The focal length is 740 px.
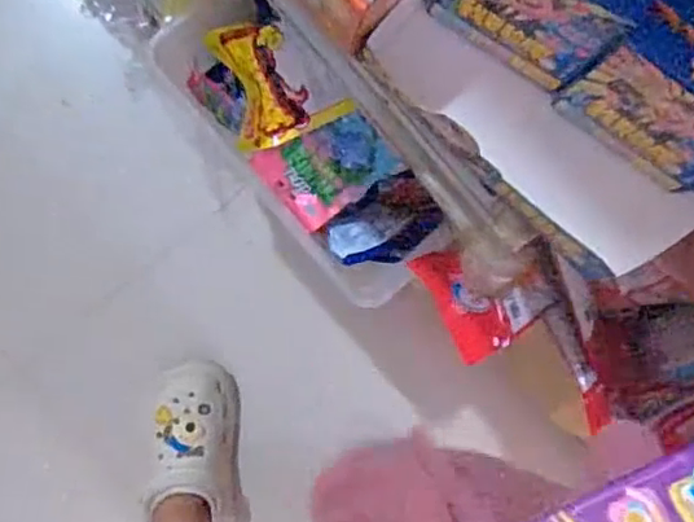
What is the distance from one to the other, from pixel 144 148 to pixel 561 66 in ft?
2.175

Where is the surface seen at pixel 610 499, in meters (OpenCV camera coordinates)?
(0.088, 0.079, 0.247)

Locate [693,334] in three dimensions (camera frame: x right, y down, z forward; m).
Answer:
(0.303, 0.064, 0.641)

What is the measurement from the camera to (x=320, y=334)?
3.262ft

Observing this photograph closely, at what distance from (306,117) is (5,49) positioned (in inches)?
13.32

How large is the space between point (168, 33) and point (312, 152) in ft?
0.546

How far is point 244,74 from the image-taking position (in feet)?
1.951

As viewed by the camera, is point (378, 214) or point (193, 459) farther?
point (193, 459)

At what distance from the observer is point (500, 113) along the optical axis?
41.5 cm

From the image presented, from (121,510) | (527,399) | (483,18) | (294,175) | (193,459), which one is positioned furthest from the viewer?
(121,510)

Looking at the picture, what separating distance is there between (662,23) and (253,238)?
0.655 metres

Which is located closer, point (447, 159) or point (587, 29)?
point (587, 29)

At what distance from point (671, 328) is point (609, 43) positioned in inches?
15.42

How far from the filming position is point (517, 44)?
37.9 centimetres

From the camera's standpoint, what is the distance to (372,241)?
64.9 centimetres

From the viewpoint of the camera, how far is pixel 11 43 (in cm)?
73.6

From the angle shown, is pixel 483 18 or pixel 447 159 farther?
pixel 447 159

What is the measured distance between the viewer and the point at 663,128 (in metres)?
0.351

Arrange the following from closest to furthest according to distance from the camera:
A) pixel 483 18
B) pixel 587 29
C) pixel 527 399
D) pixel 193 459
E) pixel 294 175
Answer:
pixel 587 29, pixel 483 18, pixel 294 175, pixel 193 459, pixel 527 399

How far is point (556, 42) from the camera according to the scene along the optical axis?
0.356 m

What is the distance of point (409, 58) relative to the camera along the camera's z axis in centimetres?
39.9

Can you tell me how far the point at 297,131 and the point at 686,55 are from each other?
1.192ft

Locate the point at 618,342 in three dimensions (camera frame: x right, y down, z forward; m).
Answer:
(0.245, 0.073, 0.663)
